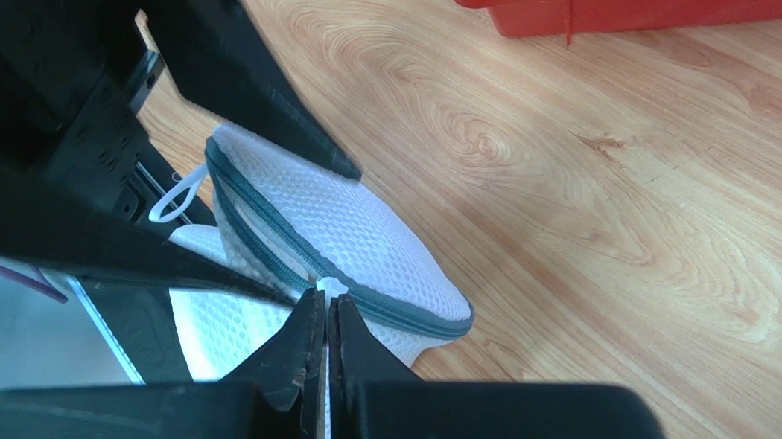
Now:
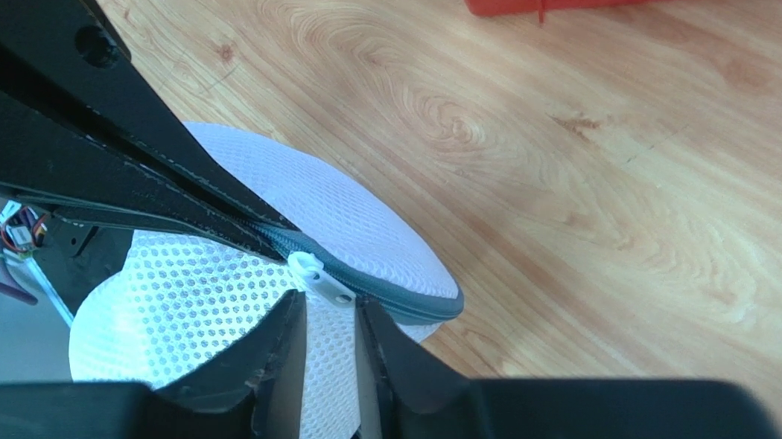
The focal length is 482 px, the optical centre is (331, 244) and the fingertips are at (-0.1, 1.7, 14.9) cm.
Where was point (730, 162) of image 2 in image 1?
[754, 184]
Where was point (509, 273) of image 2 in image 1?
[531, 286]
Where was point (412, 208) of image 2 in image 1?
[436, 220]
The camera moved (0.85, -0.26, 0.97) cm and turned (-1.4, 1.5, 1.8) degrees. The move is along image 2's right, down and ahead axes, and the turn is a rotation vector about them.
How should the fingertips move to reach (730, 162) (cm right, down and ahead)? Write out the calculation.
In image 1: (754, 184)
Lens distortion: small
Corrected for the turn = (754, 184) rotated by (1.4, -1.5, -1.8) degrees = (731, 161)
Shift in x = 731 - 730 = 1 px, too small to triangulate
Depth by eye: about 23.2 cm
Right of the camera: about 19.5 cm
Down from the camera: about -4.0 cm
From the fingertips = (right, down, depth) - fingertips = (19.5, -4.0, 23.2) - (-0.1, 1.7, 14.9) = (19.6, -5.7, 8.3) cm
Between the fingers? no
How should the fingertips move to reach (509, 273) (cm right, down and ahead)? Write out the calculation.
In image 1: (531, 286)
Lens distortion: small
Corrected for the turn = (531, 286) rotated by (1.4, -1.5, -1.8) degrees = (517, 268)
Shift in x = 517 - 509 = 8 px, too small to triangulate
Depth by eye: about 27.3 cm
Right of the camera = (x - centre x) * depth / focal length = (509 - 331) * 27.3 / 482 = 10.1 cm
Down from the camera = (y - centre y) * depth / focal length = (273 - 244) * 27.3 / 482 = 1.6 cm
From the fingertips = (right, down, depth) - fingertips = (10.1, 1.6, 27.3) - (-0.1, 1.7, 14.9) = (10.2, -0.1, 12.4) cm
Between the fingers? no
